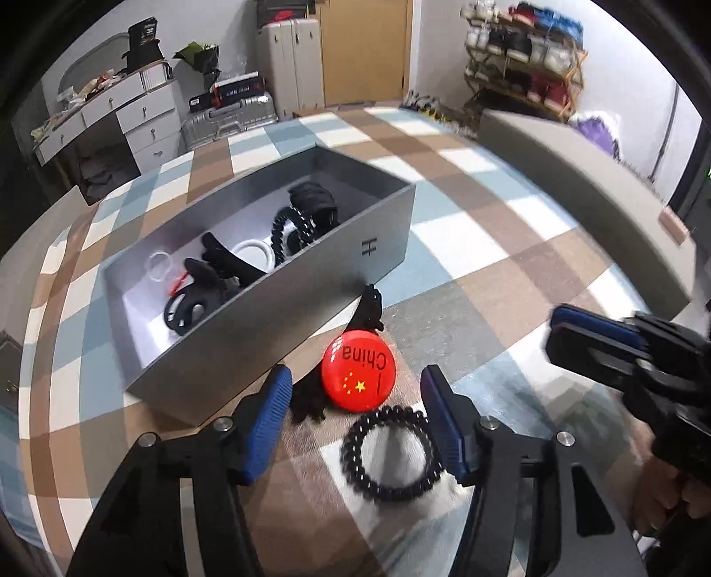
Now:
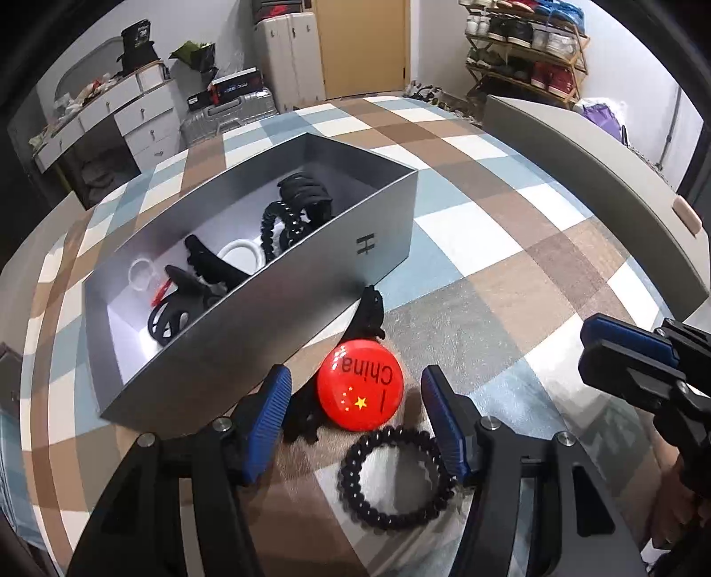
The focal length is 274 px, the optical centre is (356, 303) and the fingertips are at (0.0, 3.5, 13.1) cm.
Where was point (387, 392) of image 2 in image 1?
[382, 376]
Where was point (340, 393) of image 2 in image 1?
[342, 378]
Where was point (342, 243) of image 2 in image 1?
[348, 247]
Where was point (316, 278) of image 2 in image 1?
[324, 276]
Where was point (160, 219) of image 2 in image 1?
[180, 217]
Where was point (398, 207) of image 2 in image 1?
[398, 216]
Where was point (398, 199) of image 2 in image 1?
[398, 210]
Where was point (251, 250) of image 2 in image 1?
[262, 250]
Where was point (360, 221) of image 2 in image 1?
[364, 228]
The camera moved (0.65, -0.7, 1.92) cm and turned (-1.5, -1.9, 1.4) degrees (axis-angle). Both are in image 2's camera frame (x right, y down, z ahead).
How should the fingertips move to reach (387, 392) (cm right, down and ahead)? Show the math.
Match in image 1: (382, 376)
Lens distortion: too large to triangulate
Estimated depth ≈ 11.6 cm
Right of the camera ≈ 1.4 cm
Down from the camera ≈ 3.9 cm
From the fingertips = (right, down, depth) - fingertips = (1.4, 3.9, 11.6) - (0.0, 3.5, 13.1) = (1.4, 0.4, -1.5) cm
Between the fingers? yes
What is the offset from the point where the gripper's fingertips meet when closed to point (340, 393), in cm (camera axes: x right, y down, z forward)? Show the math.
Match in image 1: (342, 378)
Lens distortion: too large to triangulate
Estimated depth ≈ 11.2 cm
Right of the camera = (x - centre x) * depth / focal length = (340 - 356) * 11.2 / 274 = -0.7 cm
Down from the camera = (y - centre y) * depth / focal length = (393 - 303) * 11.2 / 274 = 3.7 cm
From the fingertips = (right, down, depth) - fingertips = (-0.7, 3.7, 11.2) - (0.0, 3.5, 13.1) = (-0.7, 0.2, -1.9) cm
Between the fingers? yes
